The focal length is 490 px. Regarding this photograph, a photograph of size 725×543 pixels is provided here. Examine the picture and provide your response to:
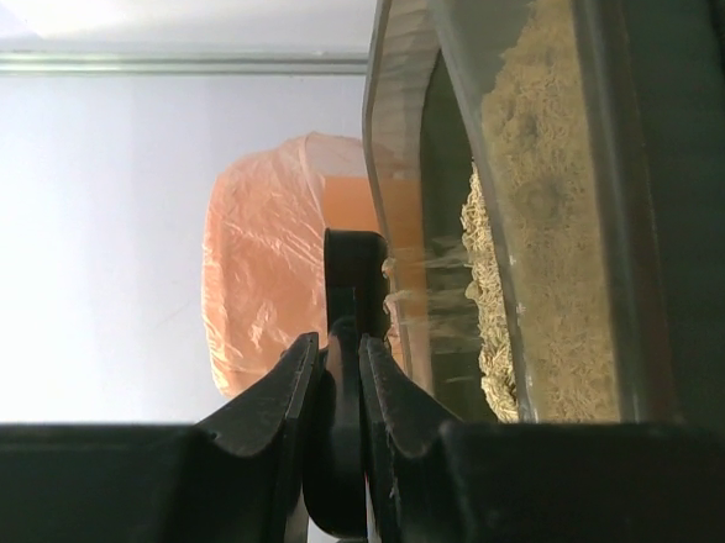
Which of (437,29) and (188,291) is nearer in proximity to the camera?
(437,29)

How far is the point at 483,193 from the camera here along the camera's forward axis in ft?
0.549

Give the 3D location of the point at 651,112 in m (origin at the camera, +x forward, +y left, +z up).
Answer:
(0.155, -0.091, 0.050)

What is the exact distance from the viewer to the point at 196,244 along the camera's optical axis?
0.876 metres

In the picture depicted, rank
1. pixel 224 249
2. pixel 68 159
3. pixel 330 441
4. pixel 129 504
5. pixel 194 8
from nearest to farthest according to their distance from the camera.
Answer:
pixel 129 504 → pixel 330 441 → pixel 224 249 → pixel 194 8 → pixel 68 159

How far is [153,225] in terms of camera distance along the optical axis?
86.7 cm

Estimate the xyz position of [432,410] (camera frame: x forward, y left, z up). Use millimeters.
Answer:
(85, -12, -25)

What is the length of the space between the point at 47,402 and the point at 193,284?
34.8 cm

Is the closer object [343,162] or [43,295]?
[343,162]

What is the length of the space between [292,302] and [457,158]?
182 mm

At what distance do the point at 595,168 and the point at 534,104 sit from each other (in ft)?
0.096

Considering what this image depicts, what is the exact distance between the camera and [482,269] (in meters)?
0.370

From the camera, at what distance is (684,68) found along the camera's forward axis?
0.166m

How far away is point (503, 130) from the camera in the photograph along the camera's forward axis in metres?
0.161

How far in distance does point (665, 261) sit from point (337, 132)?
799 mm

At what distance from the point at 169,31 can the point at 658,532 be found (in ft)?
2.950

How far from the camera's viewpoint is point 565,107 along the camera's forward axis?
158 mm

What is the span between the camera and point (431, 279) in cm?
39.0

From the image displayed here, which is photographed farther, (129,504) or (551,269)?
(551,269)

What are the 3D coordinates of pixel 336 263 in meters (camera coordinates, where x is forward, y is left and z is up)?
(0.196, 0.010, 0.003)

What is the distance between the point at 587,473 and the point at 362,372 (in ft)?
0.260

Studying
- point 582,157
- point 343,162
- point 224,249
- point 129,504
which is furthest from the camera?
point 343,162

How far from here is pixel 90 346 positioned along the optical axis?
2.835ft
